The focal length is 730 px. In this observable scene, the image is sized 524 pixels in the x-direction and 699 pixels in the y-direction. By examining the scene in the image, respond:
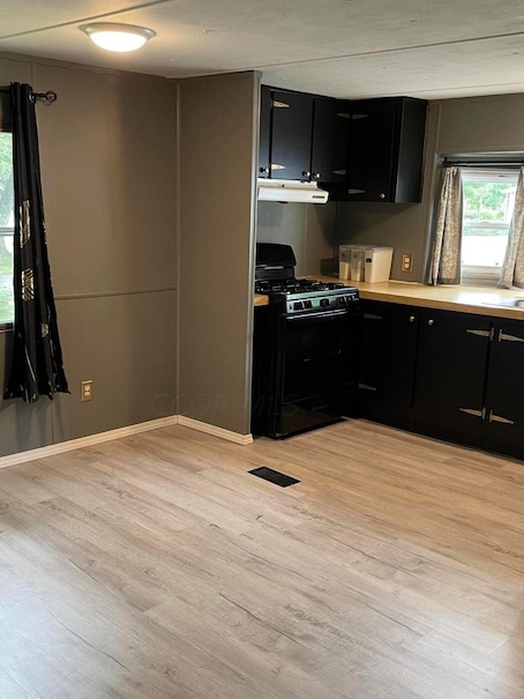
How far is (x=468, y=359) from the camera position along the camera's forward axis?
193 inches

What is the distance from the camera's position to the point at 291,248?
228 inches

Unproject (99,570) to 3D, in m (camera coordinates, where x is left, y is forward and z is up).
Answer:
(0.72, 3.15, -0.98)

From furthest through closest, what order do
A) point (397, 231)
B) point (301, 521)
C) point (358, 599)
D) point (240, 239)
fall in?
point (397, 231) > point (240, 239) > point (301, 521) > point (358, 599)

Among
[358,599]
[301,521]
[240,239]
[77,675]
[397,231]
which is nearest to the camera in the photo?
[77,675]

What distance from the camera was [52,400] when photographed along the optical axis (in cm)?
456

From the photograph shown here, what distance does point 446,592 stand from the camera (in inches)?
122

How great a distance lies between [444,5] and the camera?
2.79 metres

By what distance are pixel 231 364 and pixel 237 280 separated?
57 centimetres

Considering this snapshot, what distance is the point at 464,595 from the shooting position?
308 cm

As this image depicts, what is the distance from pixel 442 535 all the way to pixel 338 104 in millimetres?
3313

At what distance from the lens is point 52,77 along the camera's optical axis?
430 centimetres

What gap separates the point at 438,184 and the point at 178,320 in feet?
7.35

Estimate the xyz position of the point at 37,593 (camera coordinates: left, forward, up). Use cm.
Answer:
(94, 294, -102)

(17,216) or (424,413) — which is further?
(424,413)

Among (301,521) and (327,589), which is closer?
(327,589)

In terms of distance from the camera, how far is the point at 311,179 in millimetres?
5347

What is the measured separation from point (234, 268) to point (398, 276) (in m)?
1.72

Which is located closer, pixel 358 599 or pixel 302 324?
pixel 358 599

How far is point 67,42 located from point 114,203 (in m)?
1.17

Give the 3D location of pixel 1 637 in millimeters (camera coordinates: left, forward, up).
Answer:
(980, 2633, -1081)

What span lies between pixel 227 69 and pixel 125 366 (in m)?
1.98

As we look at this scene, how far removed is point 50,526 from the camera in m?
3.56
